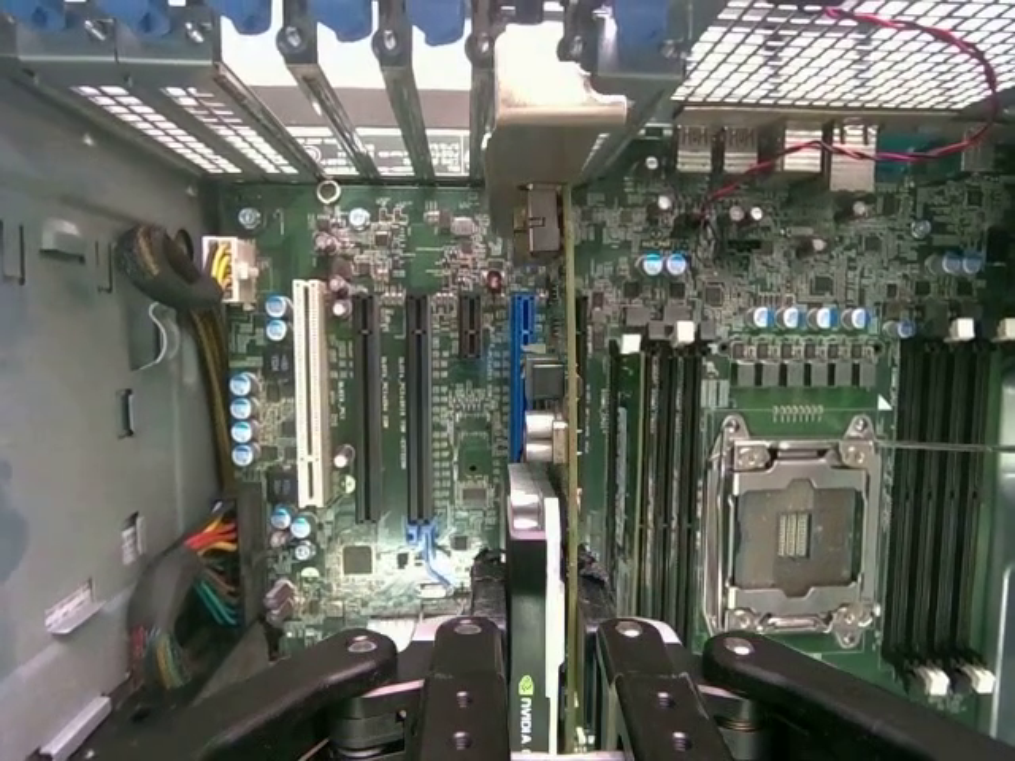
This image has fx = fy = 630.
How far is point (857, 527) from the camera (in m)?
0.264
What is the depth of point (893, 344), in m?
0.260
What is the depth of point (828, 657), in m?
0.272
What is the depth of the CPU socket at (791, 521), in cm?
27.2
